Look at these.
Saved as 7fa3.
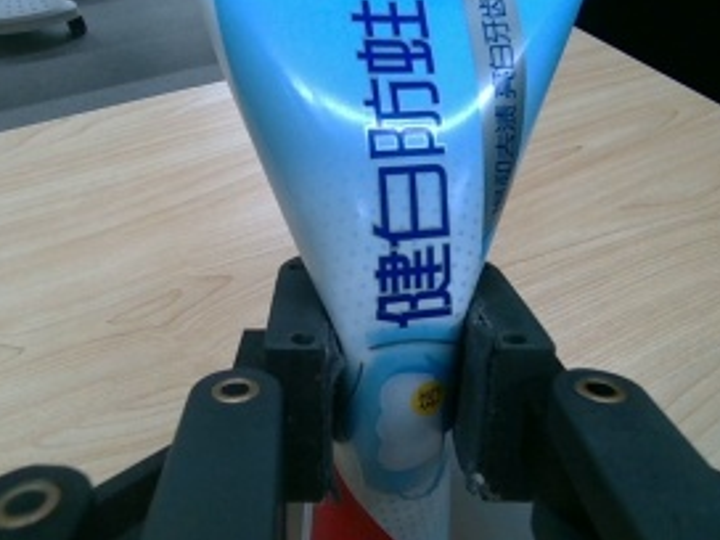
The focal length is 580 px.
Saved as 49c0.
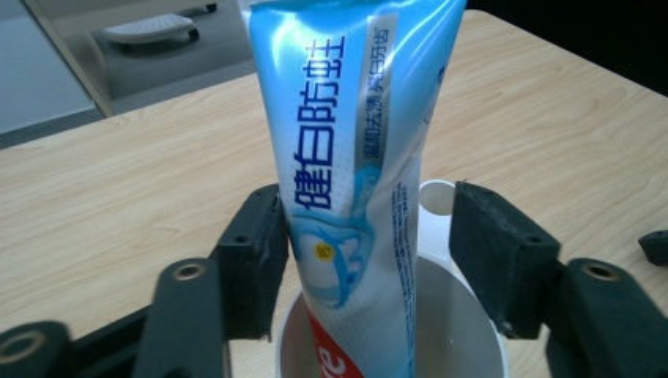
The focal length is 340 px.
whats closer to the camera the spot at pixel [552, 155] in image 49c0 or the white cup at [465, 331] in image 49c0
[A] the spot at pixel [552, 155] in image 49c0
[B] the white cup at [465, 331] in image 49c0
B

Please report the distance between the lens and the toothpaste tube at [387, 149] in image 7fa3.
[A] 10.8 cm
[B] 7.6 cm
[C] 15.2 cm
B

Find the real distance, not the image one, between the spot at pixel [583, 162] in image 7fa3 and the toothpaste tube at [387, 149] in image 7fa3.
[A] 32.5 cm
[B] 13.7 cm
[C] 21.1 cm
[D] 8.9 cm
A

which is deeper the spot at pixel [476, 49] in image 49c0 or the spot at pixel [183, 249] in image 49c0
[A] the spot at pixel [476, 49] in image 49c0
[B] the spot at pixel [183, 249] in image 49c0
A

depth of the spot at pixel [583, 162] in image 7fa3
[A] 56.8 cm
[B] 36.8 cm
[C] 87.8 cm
B

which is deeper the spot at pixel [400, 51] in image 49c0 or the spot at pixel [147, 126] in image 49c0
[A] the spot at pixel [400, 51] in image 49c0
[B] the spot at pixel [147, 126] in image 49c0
B

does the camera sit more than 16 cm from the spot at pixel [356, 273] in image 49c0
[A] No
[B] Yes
A

